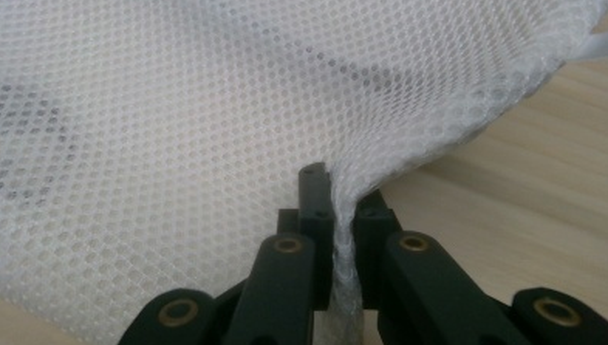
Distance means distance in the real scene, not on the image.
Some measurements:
Query: Measure how far the point at column 11, row 58 and the point at column 129, row 290 are from each other.
Result: 10.9 centimetres
Query: Please report the distance between the lens and the point at column 129, row 290.
Result: 9.4 centimetres
Query: what is distance of the point at column 235, row 76 to the camera
Result: 13.5 centimetres
Query: Guess how far the point at column 177, row 107 is from the lens.
Result: 12.9 centimetres
Query: If I'm looking through this camera, how far away is the point at column 96, row 321?
Result: 9.1 centimetres
Query: Taking depth into account, what's the distance between the point at column 96, row 321 and the point at column 235, row 76?
Result: 9.5 centimetres
Query: Please tell me the depth of the point at column 413, row 304 as seen from the camera.
Result: 5.7 centimetres
Query: Is the distance from the camera to the point at column 11, row 58 smaller than the distance from the camera to the point at column 138, row 266?
Result: no
